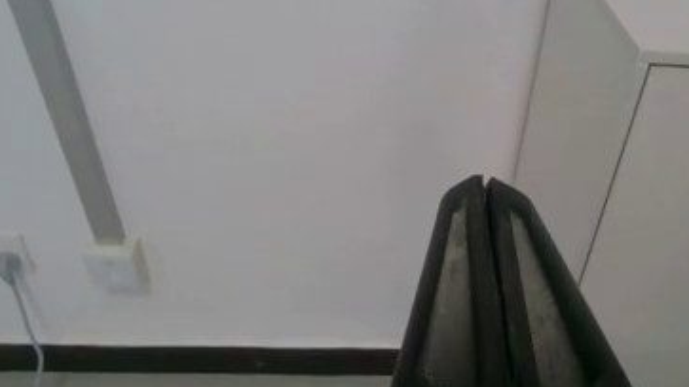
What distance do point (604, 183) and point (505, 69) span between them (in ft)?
0.436

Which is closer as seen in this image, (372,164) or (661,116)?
(661,116)

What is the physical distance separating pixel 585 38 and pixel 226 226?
260 millimetres

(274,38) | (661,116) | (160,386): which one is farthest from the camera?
(160,386)

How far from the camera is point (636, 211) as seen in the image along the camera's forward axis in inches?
8.87

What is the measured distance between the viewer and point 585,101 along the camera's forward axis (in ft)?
0.816

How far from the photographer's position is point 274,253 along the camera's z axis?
43.3 centimetres

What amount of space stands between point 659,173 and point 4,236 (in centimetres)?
40.4

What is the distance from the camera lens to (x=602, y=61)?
227mm

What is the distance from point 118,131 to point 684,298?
0.317 metres

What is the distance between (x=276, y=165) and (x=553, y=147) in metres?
0.170

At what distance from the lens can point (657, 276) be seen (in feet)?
0.812

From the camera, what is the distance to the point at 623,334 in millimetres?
273

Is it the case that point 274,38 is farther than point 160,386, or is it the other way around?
point 160,386

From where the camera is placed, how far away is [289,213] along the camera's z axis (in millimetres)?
412

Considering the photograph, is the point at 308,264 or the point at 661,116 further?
the point at 308,264

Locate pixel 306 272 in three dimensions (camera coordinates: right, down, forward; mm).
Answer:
(-25, 55, 443)

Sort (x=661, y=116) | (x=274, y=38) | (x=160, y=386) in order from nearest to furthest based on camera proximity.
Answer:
(x=661, y=116)
(x=274, y=38)
(x=160, y=386)

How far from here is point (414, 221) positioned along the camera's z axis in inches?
16.04

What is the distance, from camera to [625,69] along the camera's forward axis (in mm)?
203

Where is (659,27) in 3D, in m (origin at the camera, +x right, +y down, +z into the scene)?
(0.107, -0.057, 0.202)

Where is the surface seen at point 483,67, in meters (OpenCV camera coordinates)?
(0.077, -0.070, 0.340)

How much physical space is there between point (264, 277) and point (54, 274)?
0.470 feet
